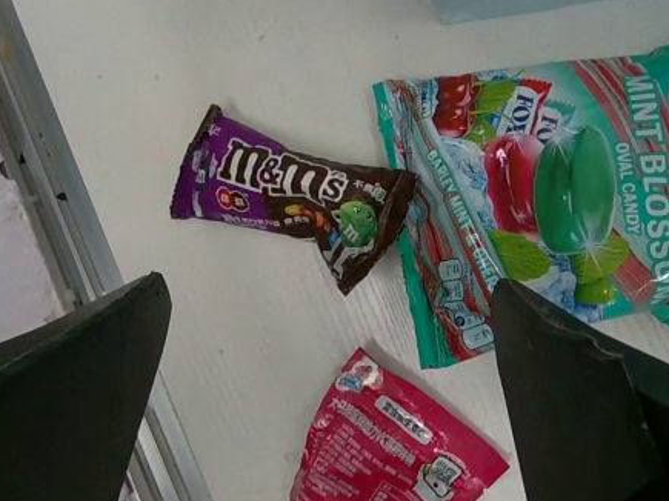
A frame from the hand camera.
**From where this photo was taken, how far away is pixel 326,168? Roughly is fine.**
11in from the camera.

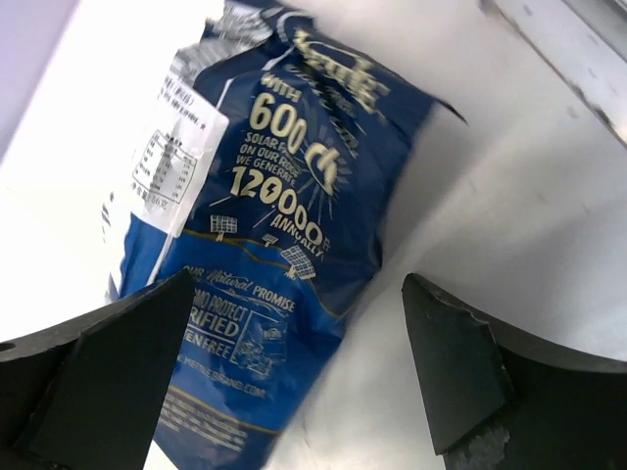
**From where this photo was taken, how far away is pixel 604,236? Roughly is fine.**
5in from the camera.

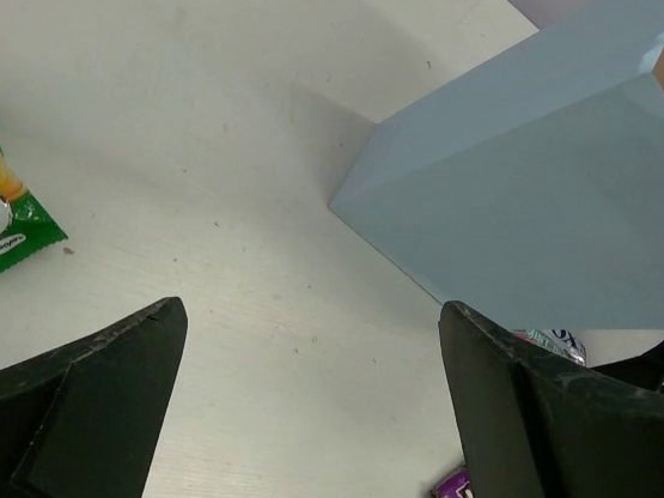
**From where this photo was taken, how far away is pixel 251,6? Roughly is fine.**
16in from the camera.

